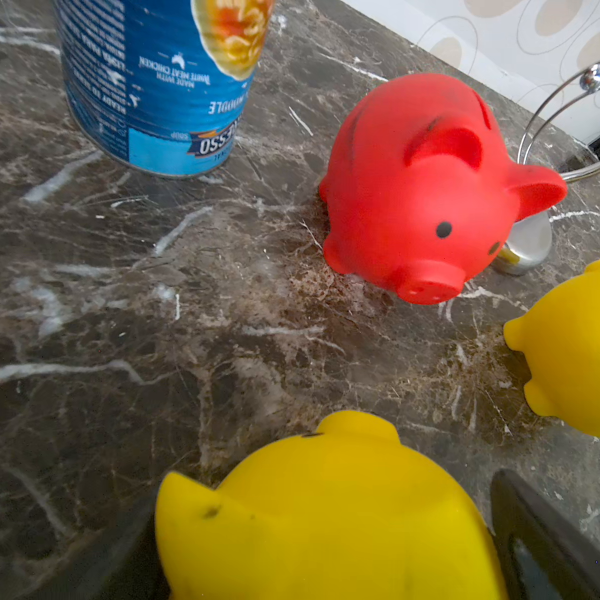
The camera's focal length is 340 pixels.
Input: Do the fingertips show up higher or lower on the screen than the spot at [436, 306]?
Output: Lower.
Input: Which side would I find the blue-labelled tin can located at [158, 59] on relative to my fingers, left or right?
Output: Left.
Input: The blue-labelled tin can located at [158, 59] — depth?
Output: 129 mm.
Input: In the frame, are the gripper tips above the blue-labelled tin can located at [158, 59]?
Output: No.
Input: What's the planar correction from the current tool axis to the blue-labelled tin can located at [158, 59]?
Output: 68 mm to the left and 107 mm up.
